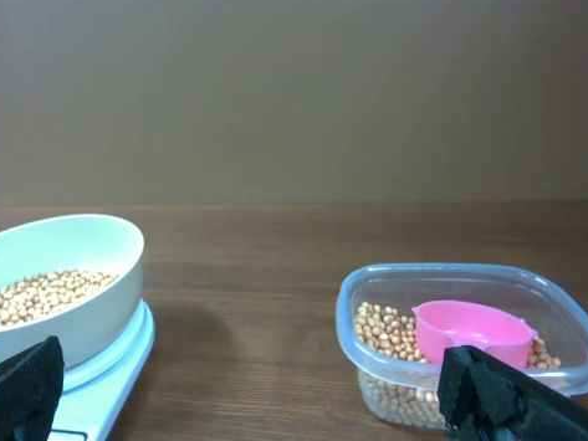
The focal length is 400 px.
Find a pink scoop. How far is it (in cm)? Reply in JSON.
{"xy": [456, 323], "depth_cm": 30.9}
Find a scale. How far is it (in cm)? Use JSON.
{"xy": [101, 379], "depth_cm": 30.5}
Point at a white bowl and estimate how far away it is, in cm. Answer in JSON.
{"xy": [81, 241], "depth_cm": 39.5}
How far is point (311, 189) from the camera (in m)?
0.62
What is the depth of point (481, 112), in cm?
54.2
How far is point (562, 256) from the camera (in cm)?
44.9
